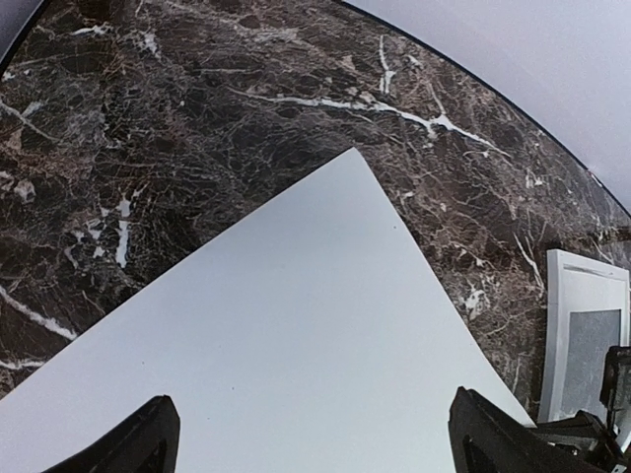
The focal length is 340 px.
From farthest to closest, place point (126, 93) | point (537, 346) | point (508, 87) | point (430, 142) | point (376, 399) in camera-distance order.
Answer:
point (508, 87) > point (537, 346) > point (430, 142) > point (376, 399) > point (126, 93)

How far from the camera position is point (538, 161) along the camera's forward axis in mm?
342

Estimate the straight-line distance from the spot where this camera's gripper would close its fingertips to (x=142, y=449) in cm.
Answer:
5.1

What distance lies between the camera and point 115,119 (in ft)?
0.583

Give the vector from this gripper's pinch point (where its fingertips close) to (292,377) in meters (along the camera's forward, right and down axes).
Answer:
(0.101, -0.011, 0.031)

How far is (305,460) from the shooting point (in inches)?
7.28

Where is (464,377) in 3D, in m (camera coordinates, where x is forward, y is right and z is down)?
(0.242, 0.130, 0.115)

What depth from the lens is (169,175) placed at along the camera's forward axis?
186 millimetres

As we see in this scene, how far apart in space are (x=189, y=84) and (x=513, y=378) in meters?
0.373

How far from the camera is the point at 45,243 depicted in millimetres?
153

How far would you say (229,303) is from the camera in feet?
0.615

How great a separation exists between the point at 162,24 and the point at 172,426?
249mm

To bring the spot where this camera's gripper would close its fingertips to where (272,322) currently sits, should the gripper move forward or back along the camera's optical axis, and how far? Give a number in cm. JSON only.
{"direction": "forward", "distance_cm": 10.2}

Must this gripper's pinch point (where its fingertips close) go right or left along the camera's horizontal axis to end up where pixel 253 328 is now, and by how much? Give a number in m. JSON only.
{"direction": "left", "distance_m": 0.033}

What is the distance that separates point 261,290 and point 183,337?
53mm

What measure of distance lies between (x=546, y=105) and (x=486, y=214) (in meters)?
0.232

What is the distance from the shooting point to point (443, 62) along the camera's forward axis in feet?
0.985

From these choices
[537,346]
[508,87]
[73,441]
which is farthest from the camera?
[508,87]

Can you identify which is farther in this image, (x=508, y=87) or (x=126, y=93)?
(x=508, y=87)

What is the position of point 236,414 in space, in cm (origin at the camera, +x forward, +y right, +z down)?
(17.7, -4.1, 10.3)

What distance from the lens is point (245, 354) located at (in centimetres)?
18.6

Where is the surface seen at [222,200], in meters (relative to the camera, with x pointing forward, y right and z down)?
(0.196, -0.050, -0.022)

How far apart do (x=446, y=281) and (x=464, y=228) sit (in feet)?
0.172

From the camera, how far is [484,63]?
0.322 m

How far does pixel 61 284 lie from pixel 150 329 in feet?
0.191

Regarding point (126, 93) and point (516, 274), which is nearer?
point (126, 93)
